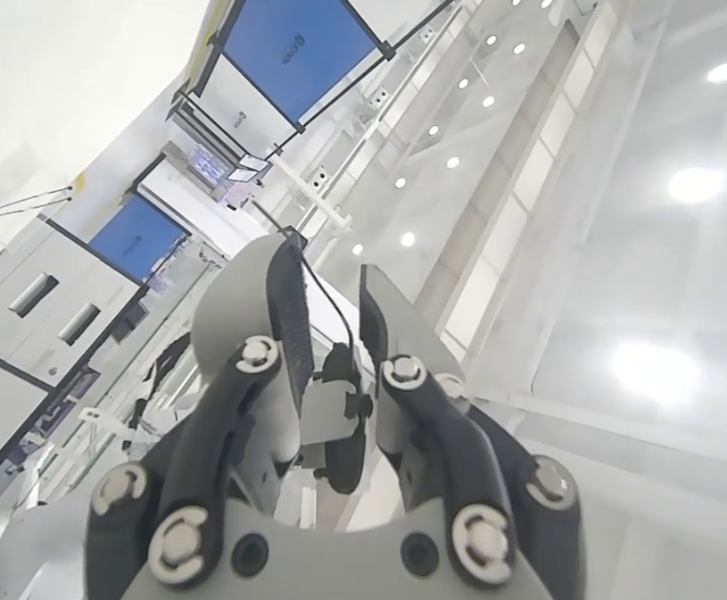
**pixel <618, 356> vs pixel <213, 554>, which is further away
a) pixel <213, 554> b) pixel <618, 356>**
b

**pixel <401, 250> vs pixel <573, 561>, which is further away
a) pixel <401, 250> b) pixel <573, 561>**
a

**pixel <509, 285> vs pixel <674, 579>, which is further away
a) pixel <674, 579> b) pixel <509, 285>**
b

**depth from camera for pixel <268, 564>
a) 0.13 m b) 0.06 m c) 0.09 m**
b

